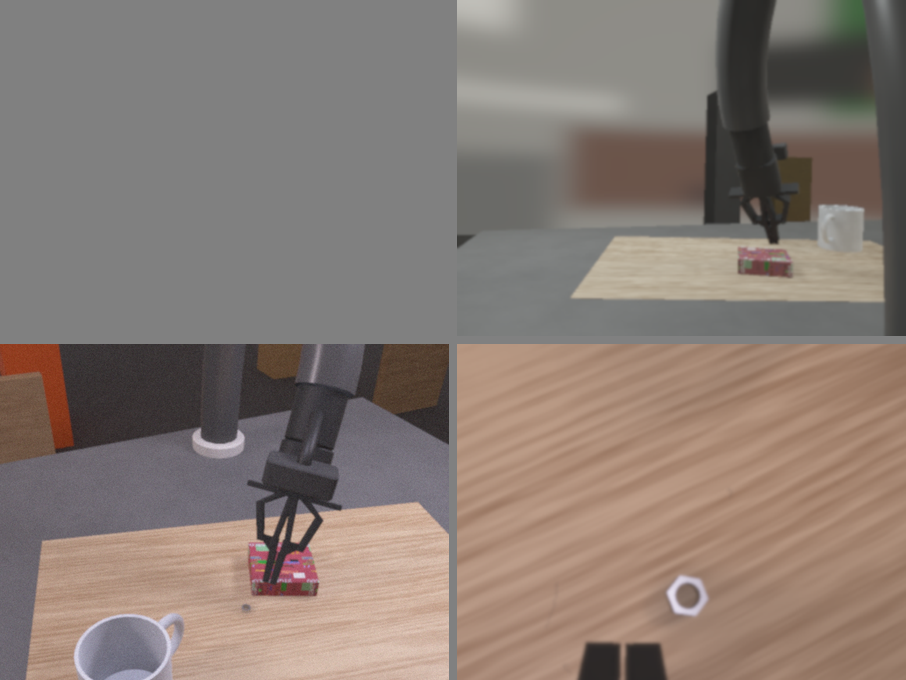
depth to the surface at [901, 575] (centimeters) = 18.0
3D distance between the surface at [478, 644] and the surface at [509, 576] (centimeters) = 1.9
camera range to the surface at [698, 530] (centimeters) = 16.9
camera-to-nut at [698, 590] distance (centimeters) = 16.2
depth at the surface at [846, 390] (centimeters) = 18.8
